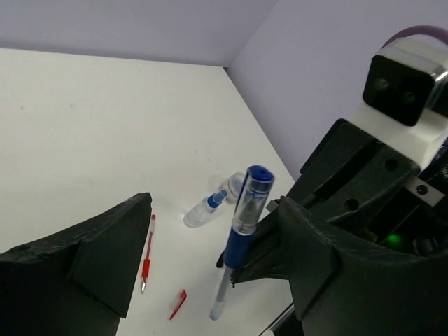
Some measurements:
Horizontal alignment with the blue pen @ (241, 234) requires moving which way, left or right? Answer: right
